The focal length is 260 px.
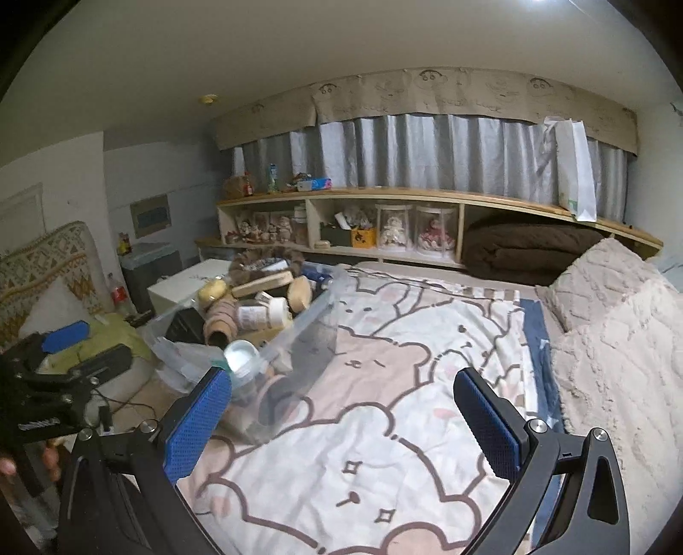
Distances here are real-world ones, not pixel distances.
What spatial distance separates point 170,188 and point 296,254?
2.05 m

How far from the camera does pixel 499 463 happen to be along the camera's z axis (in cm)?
6.5

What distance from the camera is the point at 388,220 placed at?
3.735 feet

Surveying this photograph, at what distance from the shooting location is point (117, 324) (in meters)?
0.87

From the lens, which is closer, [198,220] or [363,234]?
[363,234]

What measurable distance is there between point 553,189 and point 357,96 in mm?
1071

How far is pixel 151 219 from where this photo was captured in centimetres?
171.3

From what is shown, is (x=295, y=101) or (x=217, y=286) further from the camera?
(x=295, y=101)

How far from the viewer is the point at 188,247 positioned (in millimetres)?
2127

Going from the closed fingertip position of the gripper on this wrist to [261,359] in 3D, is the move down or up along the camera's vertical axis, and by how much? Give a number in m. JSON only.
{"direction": "down", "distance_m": 0.048}

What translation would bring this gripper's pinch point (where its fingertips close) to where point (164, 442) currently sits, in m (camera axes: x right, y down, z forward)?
(-0.057, 0.010, -0.070)

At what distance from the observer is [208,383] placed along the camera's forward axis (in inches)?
3.72

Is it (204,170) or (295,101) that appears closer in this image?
(295,101)

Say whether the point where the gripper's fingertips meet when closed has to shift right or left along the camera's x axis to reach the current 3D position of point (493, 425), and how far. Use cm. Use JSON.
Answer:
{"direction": "right", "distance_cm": 5.2}

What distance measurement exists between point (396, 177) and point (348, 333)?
2.991ft

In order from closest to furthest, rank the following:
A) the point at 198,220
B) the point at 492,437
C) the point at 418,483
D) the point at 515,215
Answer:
the point at 492,437 < the point at 418,483 < the point at 515,215 < the point at 198,220

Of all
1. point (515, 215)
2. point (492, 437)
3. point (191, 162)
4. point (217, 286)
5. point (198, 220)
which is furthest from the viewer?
point (198, 220)

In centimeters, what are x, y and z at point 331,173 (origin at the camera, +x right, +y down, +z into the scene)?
(-6.5, -66.9, 136.2)

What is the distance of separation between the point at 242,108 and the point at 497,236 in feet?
5.58

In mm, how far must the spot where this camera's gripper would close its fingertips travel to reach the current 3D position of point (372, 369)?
459

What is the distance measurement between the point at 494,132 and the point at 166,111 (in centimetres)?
177.9

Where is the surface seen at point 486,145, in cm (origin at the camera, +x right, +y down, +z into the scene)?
(67.1, -69.9, 96.1)

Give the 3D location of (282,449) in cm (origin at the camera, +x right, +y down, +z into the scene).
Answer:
(-10.4, 26.2, 38.5)

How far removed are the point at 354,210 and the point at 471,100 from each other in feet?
2.65

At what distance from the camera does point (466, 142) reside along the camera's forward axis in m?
1.01

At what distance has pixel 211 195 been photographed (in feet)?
7.28

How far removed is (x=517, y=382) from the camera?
0.45 metres
